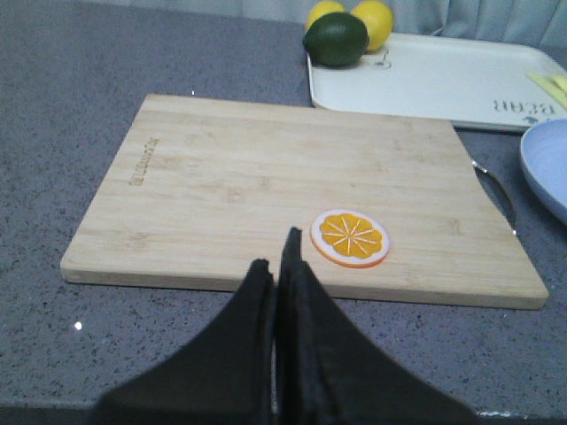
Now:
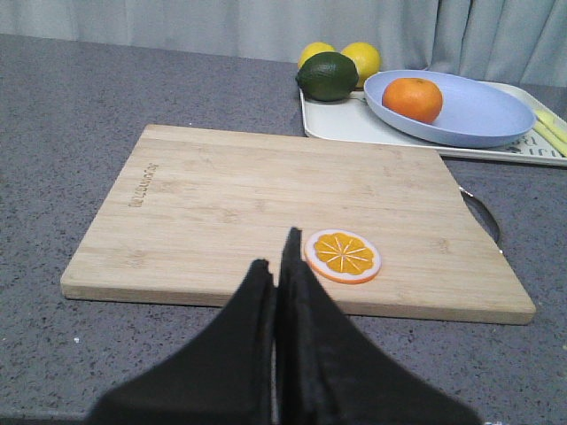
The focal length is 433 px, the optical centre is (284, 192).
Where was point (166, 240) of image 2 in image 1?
[167, 221]
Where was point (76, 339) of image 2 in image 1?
[77, 325]
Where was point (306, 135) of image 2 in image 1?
[313, 104]
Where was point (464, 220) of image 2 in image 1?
[477, 198]
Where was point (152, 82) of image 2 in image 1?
[153, 47]
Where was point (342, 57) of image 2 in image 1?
[352, 18]
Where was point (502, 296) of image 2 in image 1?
[514, 280]
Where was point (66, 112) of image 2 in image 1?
[64, 80]
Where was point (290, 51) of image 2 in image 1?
[297, 11]
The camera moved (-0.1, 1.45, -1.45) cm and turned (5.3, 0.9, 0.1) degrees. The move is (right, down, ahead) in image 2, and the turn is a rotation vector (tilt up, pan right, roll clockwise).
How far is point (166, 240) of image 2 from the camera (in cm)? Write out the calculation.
In image 1: (167, 221)
Lens distortion: small
Corrected for the turn = (167, 221) rotated by (-5.3, -0.9, -0.1) degrees = (158, 262)
Shift in y = 262 − 240 = 22 px
Pixels from centre = 262 − 192 = 70 px
Depth = (focal length × move down − pixels from centre × move ahead) ÷ shift = (433 × 1.45 − 70 × (-1.45)) ÷ 22 = (627.85 − (-101.5)) ÷ 22 = 729.35 ÷ 22 = 33.2 cm
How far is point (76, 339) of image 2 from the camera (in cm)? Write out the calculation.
In image 1: (77, 325)
Lens distortion: small
Corrected for the turn = (77, 325) rotated by (-5.3, -0.9, -0.1) degrees = (62, 372)
Shift in y = 372 − 339 = 33 px
Pixels from centre = 372 − 192 = 180 px
Depth = (focal length × move down − pixels from centre × move ahead) ÷ shift = (433 × 1.45 − 180 × (-1.45)) ÷ 33 = (627.85 − (-261)) ÷ 33 = 888.85 ÷ 33 = 26.9 cm
